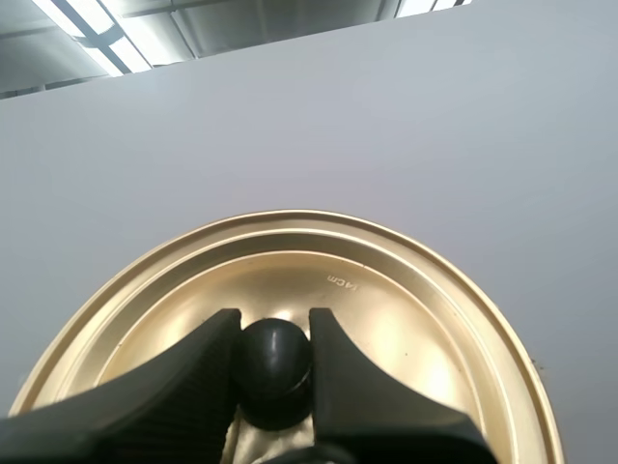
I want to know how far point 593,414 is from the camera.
Approximately 182 mm.

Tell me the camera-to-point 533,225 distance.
Approximately 240 mm.

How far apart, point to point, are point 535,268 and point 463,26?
Approximately 264 mm.

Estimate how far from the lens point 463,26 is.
Approximately 365 mm.

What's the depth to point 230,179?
Approximately 292 mm.

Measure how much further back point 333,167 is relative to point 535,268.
Approximately 61 mm.

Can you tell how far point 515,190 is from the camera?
Approximately 256 mm.

